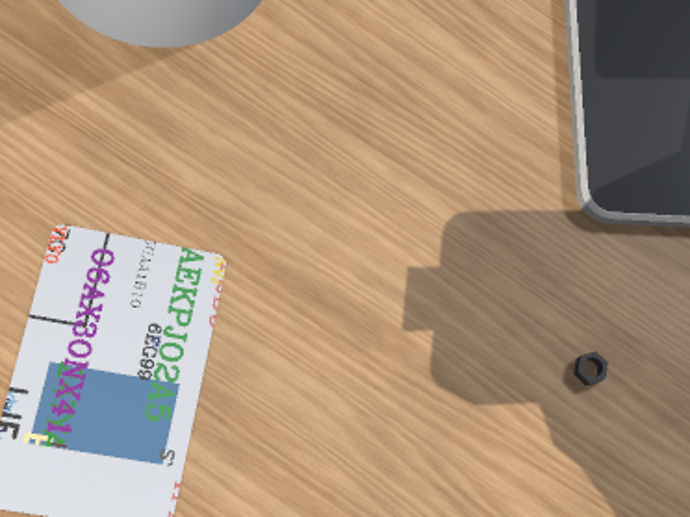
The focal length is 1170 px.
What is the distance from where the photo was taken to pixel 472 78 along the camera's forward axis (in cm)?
41.1

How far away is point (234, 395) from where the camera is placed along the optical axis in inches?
14.50

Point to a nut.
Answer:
(598,362)

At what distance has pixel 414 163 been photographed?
39.8 cm

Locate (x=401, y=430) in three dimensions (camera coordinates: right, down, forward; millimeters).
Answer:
(18, 54, 373)

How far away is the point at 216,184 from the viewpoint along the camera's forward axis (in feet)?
1.266

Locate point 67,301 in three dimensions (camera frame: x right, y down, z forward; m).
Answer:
(-0.084, 0.013, 0.368)

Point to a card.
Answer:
(106, 382)

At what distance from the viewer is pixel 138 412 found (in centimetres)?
36.2

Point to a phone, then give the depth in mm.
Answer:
[661,41], 417 mm

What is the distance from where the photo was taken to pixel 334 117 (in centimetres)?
39.9

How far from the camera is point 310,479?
0.365 m

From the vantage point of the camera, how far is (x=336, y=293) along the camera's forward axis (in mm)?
382
